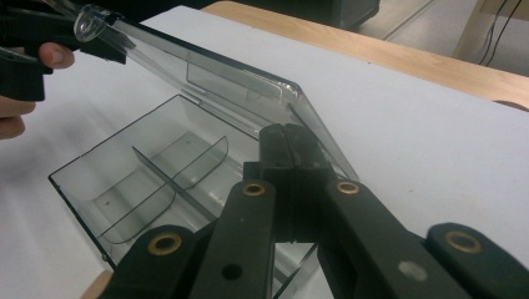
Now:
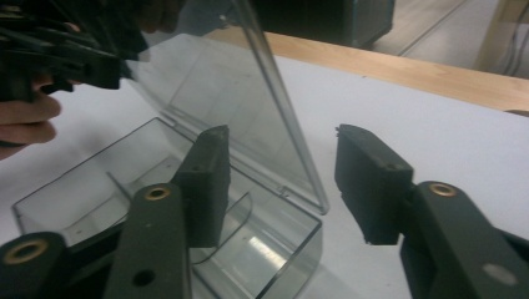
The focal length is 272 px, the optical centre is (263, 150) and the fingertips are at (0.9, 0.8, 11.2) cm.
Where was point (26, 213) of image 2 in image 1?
[60, 184]
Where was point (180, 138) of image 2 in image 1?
[205, 116]
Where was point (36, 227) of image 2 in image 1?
[72, 197]
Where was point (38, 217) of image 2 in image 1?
[70, 188]
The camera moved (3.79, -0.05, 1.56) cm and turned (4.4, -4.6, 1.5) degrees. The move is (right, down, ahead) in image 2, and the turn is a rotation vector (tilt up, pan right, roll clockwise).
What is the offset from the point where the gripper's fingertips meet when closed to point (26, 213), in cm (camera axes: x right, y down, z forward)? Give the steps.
Match in image 1: (60, 184)
Lens distortion: small
Corrected for the turn = (60, 184) rotated by (-4.4, 4.6, -1.5) degrees = (91, 208)
Shift in x = 91 - 26 = 65 px
Pixels from centre = 91 - 263 = -172 px
Depth = (focal length * move right - pixels from centre * move ahead) / shift = (272 * 3.79 - (-172) * 1.56) / 65 = (1030.88 - (-268.32)) / 65 = 1299.2 / 65 = 20.0 cm
Right of the camera ~ -17.6 cm
Down from the camera ~ 4.7 cm
Offset = (right, down, depth) - fingertips = (-17.6, 4.7, 20.0) - (0.9, 0.8, 11.2) = (-18.5, 3.9, 8.8) cm
Would the fingertips close on that exact spot? no
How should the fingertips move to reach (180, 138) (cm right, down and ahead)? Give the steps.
Match in image 1: (205, 116)
Lens distortion: small
Corrected for the turn = (205, 116) rotated by (-4.4, 4.6, -1.5) degrees = (227, 139)
Shift in x = 227 - 180 = 47 px
Pixels from centre = 227 - 263 = -36 px
Depth = (focal length * move right - pixels from centre * move ahead) / shift = (272 * 3.79 - (-36) * 1.56) / 47 = (1030.88 - (-56.16)) / 47 = 1087.04 / 47 = 23.1 cm
Right of the camera = (x - centre x) * depth / focal length = (180 - 263) * 23.1 / 272 = -7.0 cm
Down from the camera = (y - centre y) * depth / focal length = (138 - 150) * 23.1 / 272 = -1.0 cm
Offset = (right, down, depth) - fingertips = (-7.0, -1.0, 23.1) - (0.9, 0.8, 11.2) = (-7.9, -1.8, 11.9) cm
Would the fingertips close on that exact spot? no
